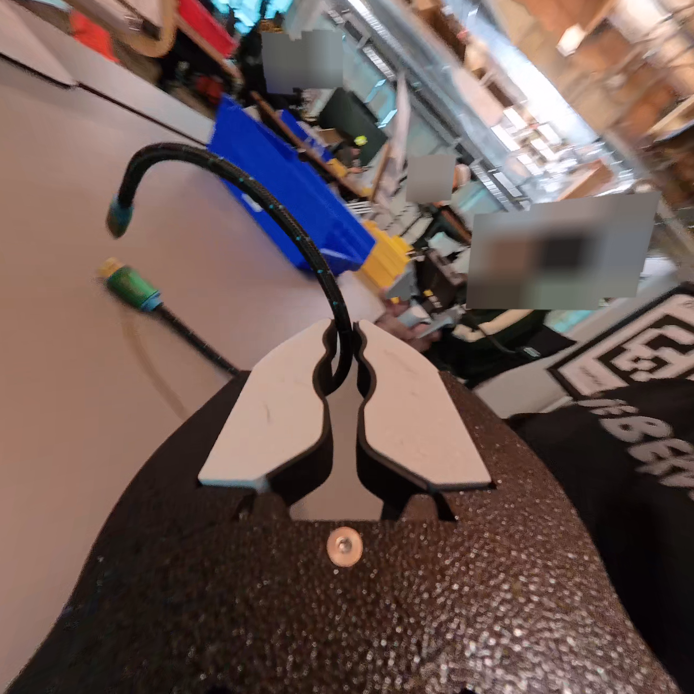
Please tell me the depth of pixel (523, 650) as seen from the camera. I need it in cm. Maybe 3.9 cm.
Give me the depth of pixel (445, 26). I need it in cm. I'd estimate 449.9 cm.
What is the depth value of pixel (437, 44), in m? Depth: 4.506 m.
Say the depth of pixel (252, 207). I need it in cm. It's 48.1 cm away.
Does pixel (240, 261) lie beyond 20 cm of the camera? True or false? True
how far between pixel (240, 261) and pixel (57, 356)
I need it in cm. I'd say 23.5 cm.
